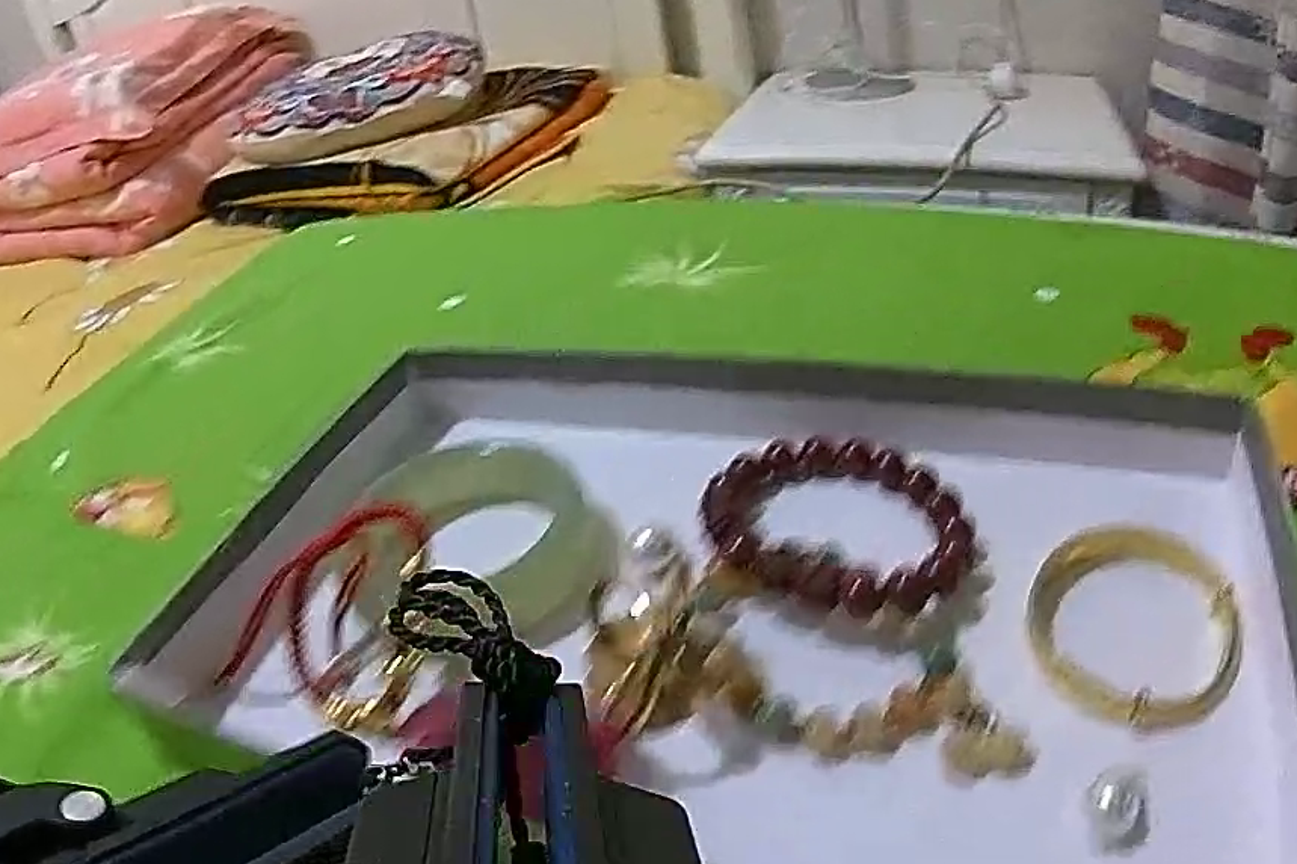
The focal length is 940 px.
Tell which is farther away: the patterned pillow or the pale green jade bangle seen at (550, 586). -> The patterned pillow
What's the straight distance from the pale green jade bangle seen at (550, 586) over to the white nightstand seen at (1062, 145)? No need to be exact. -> Approximately 949 millimetres
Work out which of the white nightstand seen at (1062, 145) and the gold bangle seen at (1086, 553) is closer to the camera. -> The gold bangle
